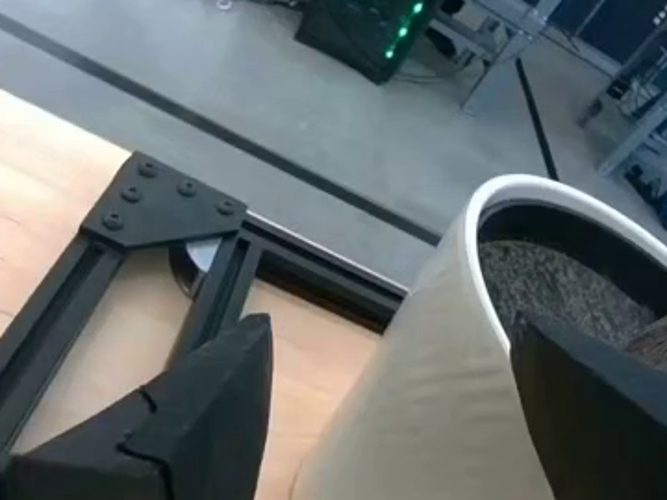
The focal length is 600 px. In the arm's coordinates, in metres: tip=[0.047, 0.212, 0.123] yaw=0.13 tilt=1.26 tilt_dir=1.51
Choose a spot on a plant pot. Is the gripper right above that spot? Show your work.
Plant pot: pixel (419, 486)
Spot straight below the gripper: below the image
Offset right in the image ≈ 0.038 m
Offset up in the image ≈ 0.002 m
Image right, in the arm's axes = (cos(yaw), sin(yaw)) = (cos(0.13), sin(0.13)) = (0.992, 0.130)
Image up, in the arm's axes = (-sin(yaw), cos(yaw)) = (-0.130, 0.992)
Move = offset right × image right + offset up × image up = 0.038 × (0.992, 0.130) + 0.002 × (-0.130, 0.992) = (0.037, 0.007) m
New position = tip + move = (0.047, 0.212) + (0.037, 0.007) = (0.084, 0.219) m
Length of the move = √(0.037² + 0.007²) = 0.038 m
Lined up (within 0.02 m)? 0.038 ≥ 0.02, so no
